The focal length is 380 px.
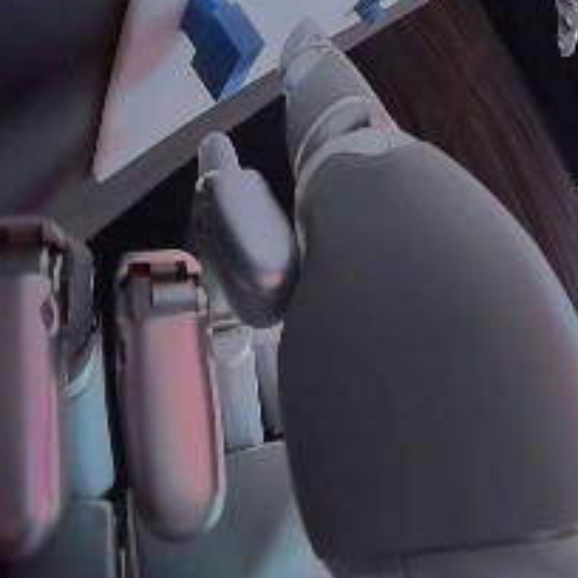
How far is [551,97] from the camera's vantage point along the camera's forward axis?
229.7 cm

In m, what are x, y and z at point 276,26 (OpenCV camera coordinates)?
(-0.008, -0.111, 0.183)

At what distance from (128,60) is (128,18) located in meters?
0.015

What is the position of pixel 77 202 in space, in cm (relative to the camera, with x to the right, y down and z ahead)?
(-10.7, -3.2, 17.6)

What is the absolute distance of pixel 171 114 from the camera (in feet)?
0.577

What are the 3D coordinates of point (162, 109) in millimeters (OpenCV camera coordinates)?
(-59, -64, 161)

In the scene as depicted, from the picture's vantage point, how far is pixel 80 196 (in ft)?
0.568

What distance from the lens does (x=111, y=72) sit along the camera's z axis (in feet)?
0.378

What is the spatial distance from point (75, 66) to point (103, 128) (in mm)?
41

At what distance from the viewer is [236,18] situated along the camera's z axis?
0.106 m

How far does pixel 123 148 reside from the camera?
0.163 m

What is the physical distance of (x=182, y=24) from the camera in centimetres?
11.2

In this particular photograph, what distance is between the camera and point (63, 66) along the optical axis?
9.3 centimetres

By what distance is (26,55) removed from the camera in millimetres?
77
